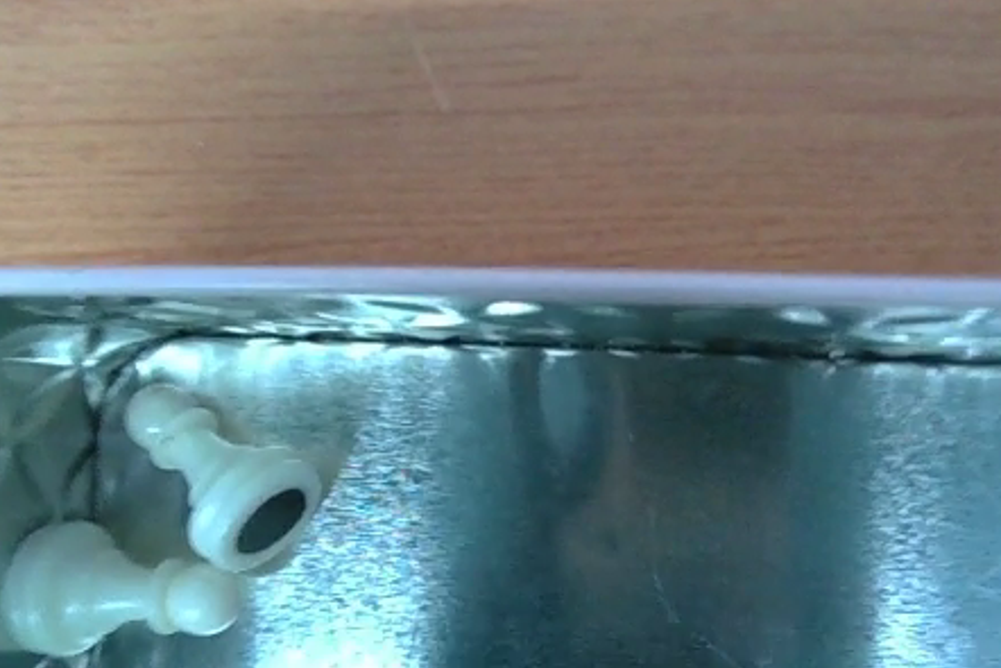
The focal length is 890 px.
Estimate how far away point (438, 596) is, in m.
0.11
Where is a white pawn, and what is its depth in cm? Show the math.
Location: (73, 587)
Opposite edges: (0, 599), (211, 568)
Size in pixels = sqrt((211 - 0)^2 + (599 - 568)^2) = 213 px
Physical size ≈ 2.3 cm
Distance from the camera = focal length * physical size / size in pixels = 890 * 2.3 / 213 = 9.6 cm
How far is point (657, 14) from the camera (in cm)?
10.7
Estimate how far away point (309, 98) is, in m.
0.11
